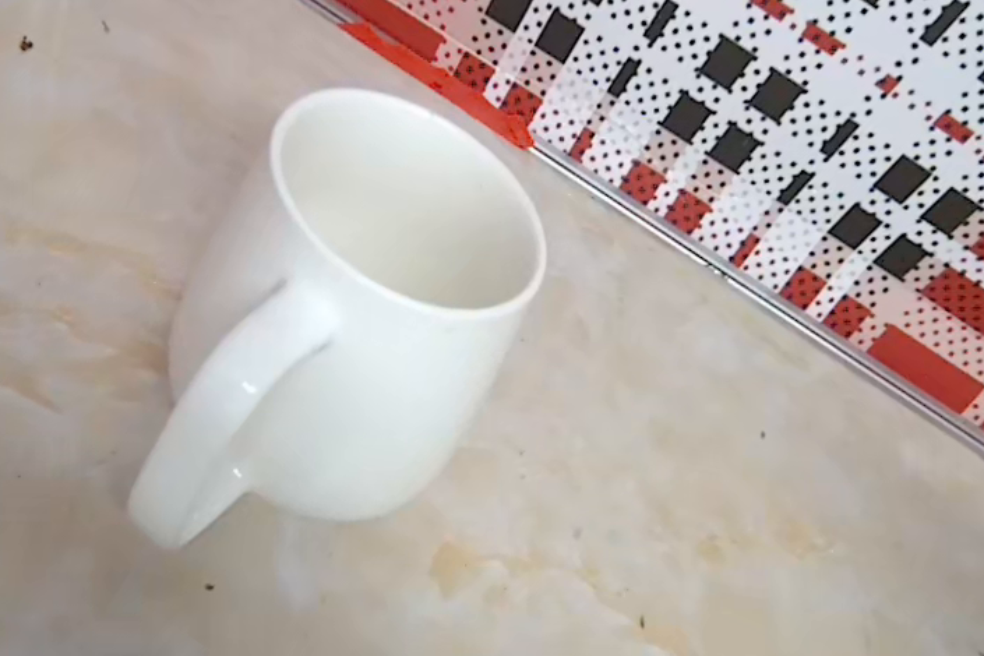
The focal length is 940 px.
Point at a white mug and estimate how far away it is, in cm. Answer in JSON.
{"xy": [300, 335], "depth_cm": 21.8}
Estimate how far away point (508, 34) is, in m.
0.502
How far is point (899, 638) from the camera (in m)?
0.370
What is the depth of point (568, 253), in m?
0.431
